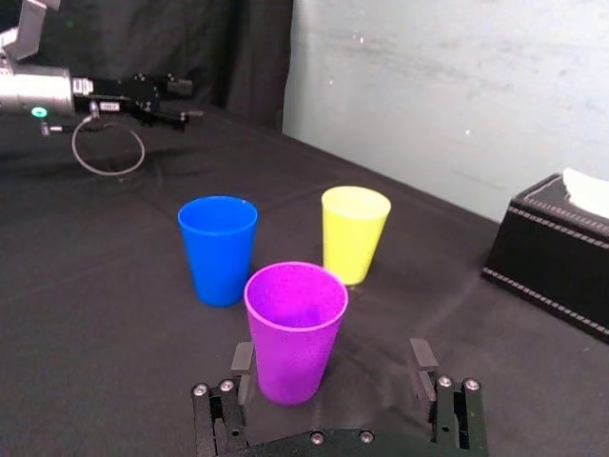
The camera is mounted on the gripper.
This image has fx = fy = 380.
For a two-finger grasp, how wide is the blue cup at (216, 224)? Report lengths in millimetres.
51
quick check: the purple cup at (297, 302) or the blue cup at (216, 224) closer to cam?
purple cup
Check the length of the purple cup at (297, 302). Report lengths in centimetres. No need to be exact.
9
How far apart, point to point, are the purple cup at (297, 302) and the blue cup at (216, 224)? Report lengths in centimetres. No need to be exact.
12
